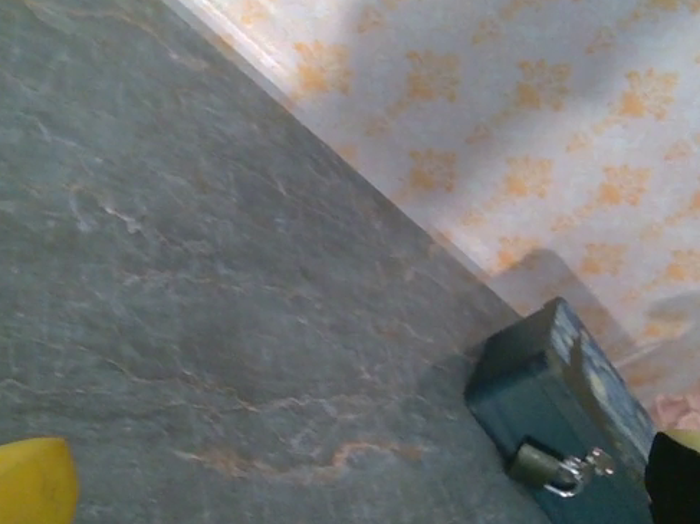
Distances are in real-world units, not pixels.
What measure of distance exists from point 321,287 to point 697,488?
0.999ft

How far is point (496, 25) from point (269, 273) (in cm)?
28.2

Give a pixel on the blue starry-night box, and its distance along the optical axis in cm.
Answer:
[579,402], 39.1 cm

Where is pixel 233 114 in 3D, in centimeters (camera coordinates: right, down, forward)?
(-8.4, -10.7, 40.8)

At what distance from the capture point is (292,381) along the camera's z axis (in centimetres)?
30.9

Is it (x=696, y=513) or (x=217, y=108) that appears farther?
(x=217, y=108)

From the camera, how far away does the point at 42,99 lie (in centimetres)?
28.4

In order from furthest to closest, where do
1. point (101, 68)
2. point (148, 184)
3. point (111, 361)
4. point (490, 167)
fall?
point (490, 167), point (101, 68), point (148, 184), point (111, 361)

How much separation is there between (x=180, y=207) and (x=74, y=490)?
237mm

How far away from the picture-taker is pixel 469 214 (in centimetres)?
57.5

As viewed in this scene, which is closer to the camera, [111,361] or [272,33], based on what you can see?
[111,361]

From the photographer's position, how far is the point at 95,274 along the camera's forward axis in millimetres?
254

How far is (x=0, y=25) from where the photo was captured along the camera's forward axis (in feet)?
0.951

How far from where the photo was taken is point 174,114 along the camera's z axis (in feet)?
1.173

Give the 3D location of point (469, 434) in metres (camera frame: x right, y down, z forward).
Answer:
(0.087, 0.126, 0.412)

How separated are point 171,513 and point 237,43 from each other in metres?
0.374

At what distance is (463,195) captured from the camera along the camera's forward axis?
1.840 ft

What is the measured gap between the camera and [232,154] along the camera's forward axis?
0.380m

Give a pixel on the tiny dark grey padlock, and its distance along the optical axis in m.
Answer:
(546, 468), 0.406 m
